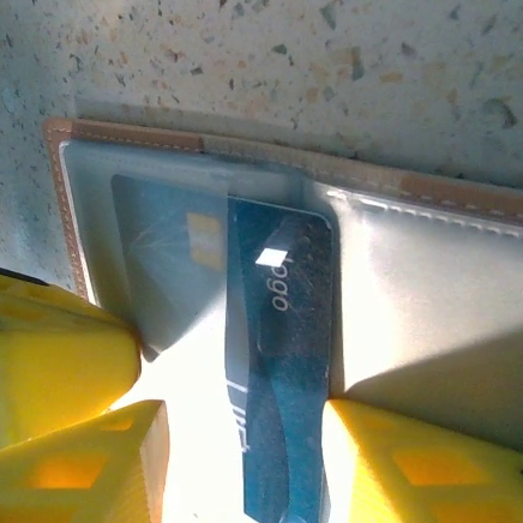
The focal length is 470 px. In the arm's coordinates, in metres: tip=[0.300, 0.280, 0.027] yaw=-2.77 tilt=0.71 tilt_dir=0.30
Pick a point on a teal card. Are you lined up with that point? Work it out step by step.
Teal card: pixel (172, 257)
Spot straight below the gripper: (271, 400)
Gap right in the image ≈ -0.026 m
Gap up in the image ≈ 0.026 m
Image right, in the arm's axes = (cos(yaw), sin(yaw)) = (cos(-2.77), sin(-2.77)) = (-0.932, -0.363)
Image up, in the arm's axes = (-sin(yaw), cos(yaw)) = (0.363, -0.932)
Move = gap right · image right + gap up · image up = -0.026 · (-0.932, -0.363) + 0.026 · (0.363, -0.932) = (0.034, -0.015) m
Goal = tip + move = (0.300, 0.280) + (0.034, -0.015) = (0.334, 0.265) m
Distance to move = √(0.034² + (-0.015)²) = 0.037 m
Lined up (within 0.02 m)? 0.037 ≥ 0.02, so no
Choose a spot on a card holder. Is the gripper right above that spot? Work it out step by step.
Card holder: pixel (454, 304)
Spot straight below the gripper: (271, 400)
Gap right in the image ≈ 0.031 m
Gap up in the image ≈ 0.034 m
Image right, in the arm's axes = (cos(yaw), sin(yaw)) = (cos(-2.77), sin(-2.77)) = (-0.932, -0.363)
Image up, in the arm's axes = (-sin(yaw), cos(yaw)) = (0.363, -0.932)
Move = gap right · image right + gap up · image up = 0.031 · (-0.932, -0.363) + 0.034 · (0.363, -0.932) = (-0.017, -0.043) m
Goal = tip + move = (0.300, 0.280) + (-0.017, -0.043) = (0.283, 0.237) m
Distance to move = √((-0.017)² + (-0.043)²) = 0.046 m
Lined up (within 0.02 m)? 0.046 ≥ 0.02, so no
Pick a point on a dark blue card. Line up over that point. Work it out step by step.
Dark blue card: pixel (280, 340)
Spot straight below the gripper: (271, 400)
Gap right in the image ≈ 0.002 m
Gap up in the image ≈ 0.017 m
Image right, in the arm's axes = (cos(yaw), sin(yaw)) = (cos(-2.77), sin(-2.77)) = (-0.932, -0.363)
Image up, in the arm's axes = (-sin(yaw), cos(yaw)) = (0.363, -0.932)
Move = gap right · image right + gap up · image up = 0.002 · (-0.932, -0.363) + 0.017 · (0.363, -0.932) = (0.004, -0.017) m
Goal = tip + move = (0.300, 0.280) + (0.004, -0.017) = (0.304, 0.263) m
Distance to move = √(0.004² + (-0.017)²) = 0.017 m
Lined up before moving (within 0.02 m)? 0.017 < 0.02, so yes
